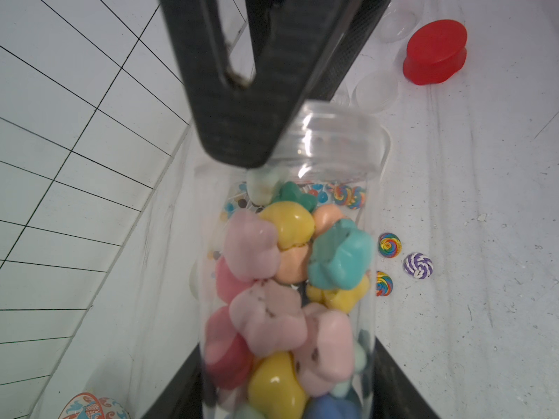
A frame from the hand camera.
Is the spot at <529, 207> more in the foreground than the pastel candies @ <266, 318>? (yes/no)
no

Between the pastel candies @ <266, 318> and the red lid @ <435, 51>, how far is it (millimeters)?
355

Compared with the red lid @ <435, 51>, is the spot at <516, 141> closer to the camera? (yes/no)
yes

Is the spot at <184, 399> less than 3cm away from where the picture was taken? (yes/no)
no

